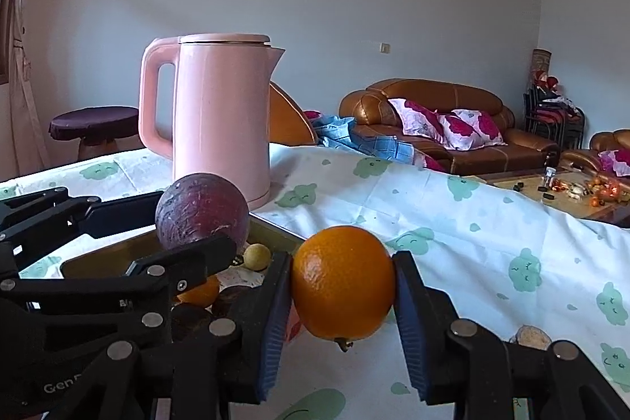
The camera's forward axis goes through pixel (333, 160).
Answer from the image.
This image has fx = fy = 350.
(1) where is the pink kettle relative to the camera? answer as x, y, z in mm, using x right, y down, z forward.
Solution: [-138, -116, 387]
